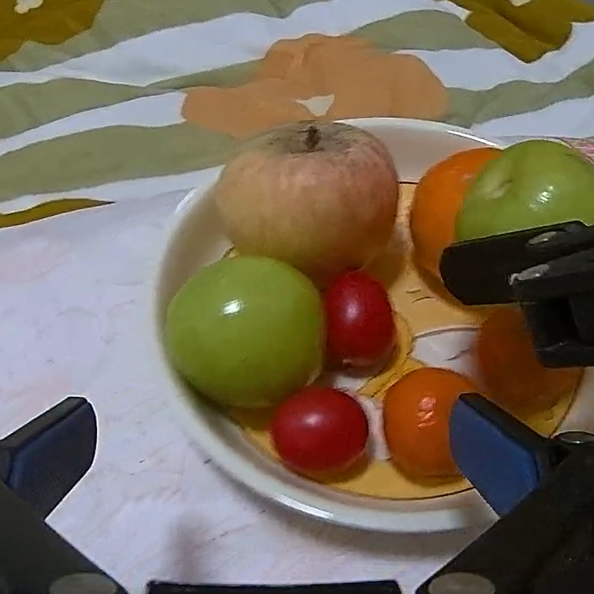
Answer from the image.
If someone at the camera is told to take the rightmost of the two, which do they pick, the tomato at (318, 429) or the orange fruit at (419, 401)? The orange fruit.
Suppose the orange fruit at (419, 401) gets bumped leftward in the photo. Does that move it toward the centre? Yes.
